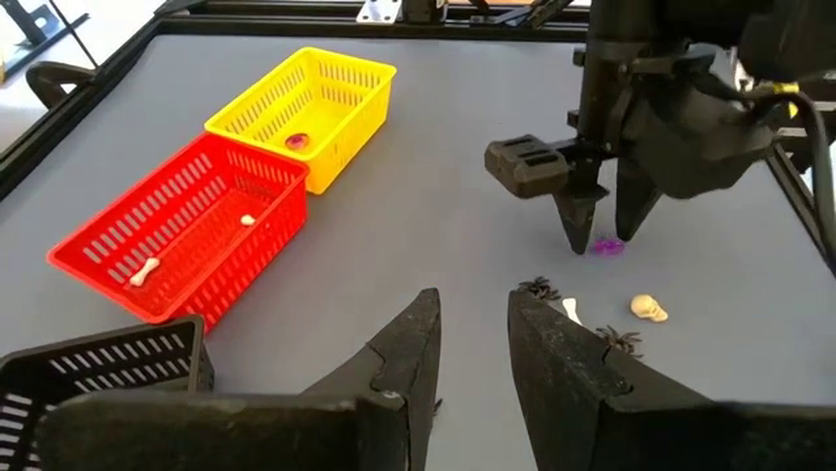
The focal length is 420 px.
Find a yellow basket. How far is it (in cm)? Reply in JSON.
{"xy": [318, 102], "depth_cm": 46.9}
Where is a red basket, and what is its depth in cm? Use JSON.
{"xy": [173, 221], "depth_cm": 35.2}
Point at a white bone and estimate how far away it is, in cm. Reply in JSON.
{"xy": [152, 262], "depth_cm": 33.6}
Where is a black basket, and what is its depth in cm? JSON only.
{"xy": [146, 355], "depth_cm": 26.0}
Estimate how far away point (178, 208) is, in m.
0.352
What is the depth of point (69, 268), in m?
0.273
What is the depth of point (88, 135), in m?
0.454
